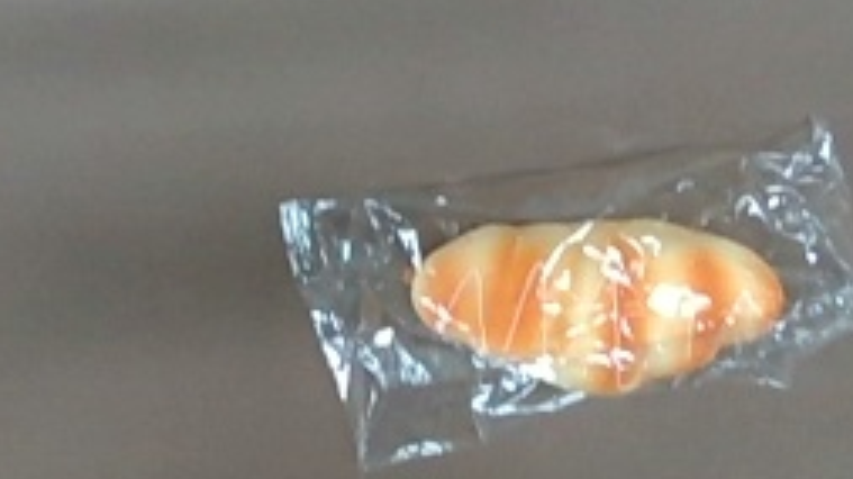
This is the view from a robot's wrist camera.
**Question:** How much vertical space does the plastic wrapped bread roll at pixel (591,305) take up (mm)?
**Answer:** 37

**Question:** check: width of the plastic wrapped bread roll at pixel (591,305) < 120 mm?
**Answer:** yes

